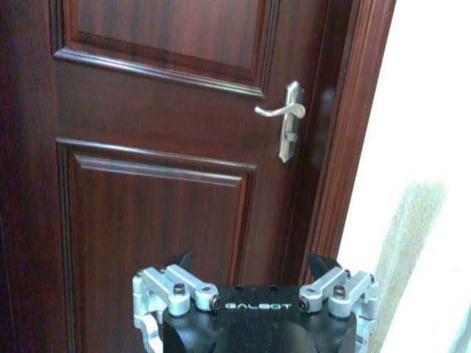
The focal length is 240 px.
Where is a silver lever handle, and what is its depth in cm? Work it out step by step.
Pixel: (296, 109)
Edge pixels: (255, 110), (305, 110)
Size in the image = 305 − 255 = 50 px
Physical size ≈ 11.8 cm
Depth = focal length × physical size / size in the image = 240 × 11.8 / 50 = 56.6 cm
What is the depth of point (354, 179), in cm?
53.6
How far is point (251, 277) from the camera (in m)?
0.708
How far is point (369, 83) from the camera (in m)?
0.498
